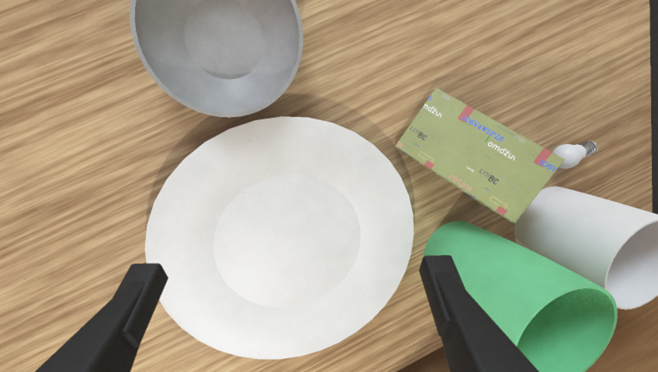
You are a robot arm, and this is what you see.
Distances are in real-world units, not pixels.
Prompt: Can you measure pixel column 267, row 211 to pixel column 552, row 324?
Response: 29.5 cm

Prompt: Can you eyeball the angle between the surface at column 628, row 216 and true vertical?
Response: 0 degrees

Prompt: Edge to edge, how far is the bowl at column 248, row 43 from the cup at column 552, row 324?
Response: 23.0 cm

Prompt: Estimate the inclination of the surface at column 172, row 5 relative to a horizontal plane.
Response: 36 degrees

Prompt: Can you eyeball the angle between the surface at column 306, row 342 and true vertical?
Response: 76 degrees

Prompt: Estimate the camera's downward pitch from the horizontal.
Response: 69 degrees

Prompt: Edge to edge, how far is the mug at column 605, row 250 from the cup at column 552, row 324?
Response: 2.2 cm

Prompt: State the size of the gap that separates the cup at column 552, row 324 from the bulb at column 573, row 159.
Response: 11.4 cm

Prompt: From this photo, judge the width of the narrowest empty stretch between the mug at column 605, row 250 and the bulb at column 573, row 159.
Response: 2.7 cm

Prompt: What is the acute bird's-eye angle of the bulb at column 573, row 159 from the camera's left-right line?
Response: 16 degrees

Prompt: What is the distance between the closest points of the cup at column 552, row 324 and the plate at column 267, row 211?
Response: 2.6 cm

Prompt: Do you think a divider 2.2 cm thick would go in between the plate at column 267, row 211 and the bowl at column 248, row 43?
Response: nope

